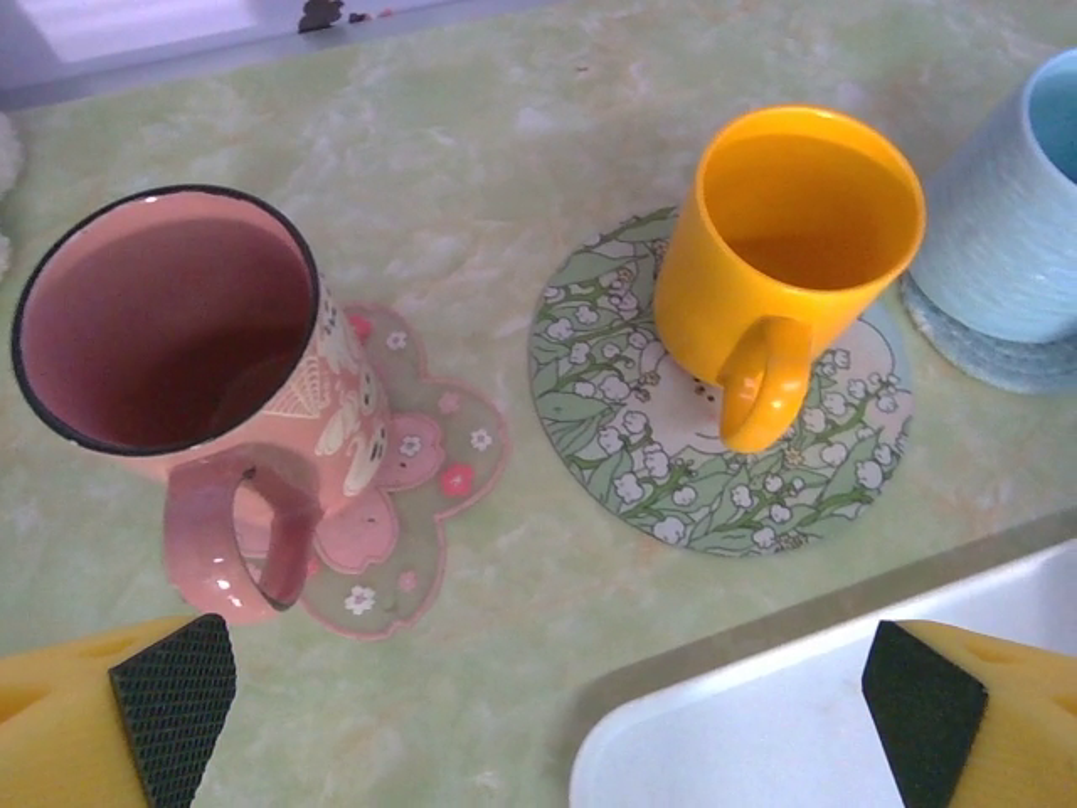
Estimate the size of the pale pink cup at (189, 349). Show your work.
Real size ≈ 12.7 cm
Edge pixels: (85, 220), (322, 515)
Size in the image = √((322 − 85)² + (515 − 220)²) = 378 px
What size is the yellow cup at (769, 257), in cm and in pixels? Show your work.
Real size ≈ 11.4 cm
Edge pixels: (687, 369), (866, 127)
Size in the image = √((866 − 687)² + (369 − 127)²) = 301 px
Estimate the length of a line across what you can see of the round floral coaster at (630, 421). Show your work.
Real size ≈ 17.8 cm
Edge pixels: (536, 314), (889, 477)
Size in the image = √((889 − 536)² + (477 − 314)²) = 389 px
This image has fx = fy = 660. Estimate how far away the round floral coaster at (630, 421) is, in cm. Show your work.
Depth = focal length × real size ÷ size in the image = 660 × 17.8 ÷ 389 = 30.2 cm
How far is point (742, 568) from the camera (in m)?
0.28
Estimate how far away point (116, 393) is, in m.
0.22
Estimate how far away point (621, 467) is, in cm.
29.5
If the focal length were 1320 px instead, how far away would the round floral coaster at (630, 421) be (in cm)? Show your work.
Depth = focal length × real size ÷ size in the image = 1320 × 17.8 ÷ 389 = 60.4 cm
